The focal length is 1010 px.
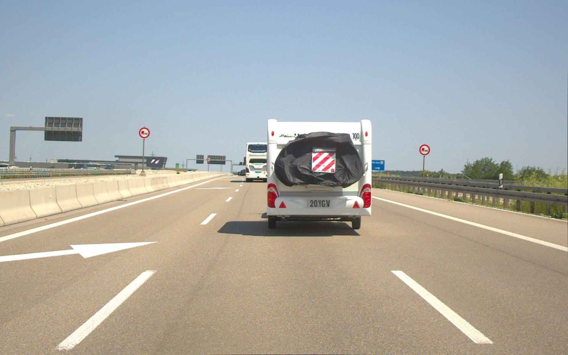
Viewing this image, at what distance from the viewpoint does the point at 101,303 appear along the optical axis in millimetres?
11051

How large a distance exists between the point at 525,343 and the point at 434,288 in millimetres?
3919

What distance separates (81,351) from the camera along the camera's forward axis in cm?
826

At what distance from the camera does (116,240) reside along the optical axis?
2005 centimetres

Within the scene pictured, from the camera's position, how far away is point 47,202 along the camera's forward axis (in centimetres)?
2928

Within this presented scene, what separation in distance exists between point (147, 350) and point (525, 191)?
3027 centimetres

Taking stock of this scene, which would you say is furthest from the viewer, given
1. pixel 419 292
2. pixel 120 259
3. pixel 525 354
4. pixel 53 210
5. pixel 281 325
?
pixel 53 210

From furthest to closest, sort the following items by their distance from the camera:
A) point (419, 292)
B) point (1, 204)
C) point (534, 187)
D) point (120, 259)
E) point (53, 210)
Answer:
point (534, 187)
point (53, 210)
point (1, 204)
point (120, 259)
point (419, 292)

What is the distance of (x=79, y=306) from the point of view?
35.3 feet

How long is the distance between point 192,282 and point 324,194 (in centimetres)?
781

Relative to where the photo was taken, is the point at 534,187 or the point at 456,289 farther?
the point at 534,187

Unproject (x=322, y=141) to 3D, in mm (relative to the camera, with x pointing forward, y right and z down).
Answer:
(20275, 805, -646)

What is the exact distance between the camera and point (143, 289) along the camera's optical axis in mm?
12328

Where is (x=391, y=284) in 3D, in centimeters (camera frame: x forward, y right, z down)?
(1312, 141, 142)

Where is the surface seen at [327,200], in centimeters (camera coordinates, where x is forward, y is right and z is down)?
(2071, 93, 54)

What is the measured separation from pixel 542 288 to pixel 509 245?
726cm

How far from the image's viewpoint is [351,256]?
56.1ft

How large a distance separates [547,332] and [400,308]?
1.85m

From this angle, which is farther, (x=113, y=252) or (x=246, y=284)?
(x=113, y=252)

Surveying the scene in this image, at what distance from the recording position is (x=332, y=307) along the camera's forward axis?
36.0 feet

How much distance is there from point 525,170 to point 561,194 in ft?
15.9

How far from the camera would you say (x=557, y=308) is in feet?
36.3

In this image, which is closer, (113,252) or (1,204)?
(113,252)
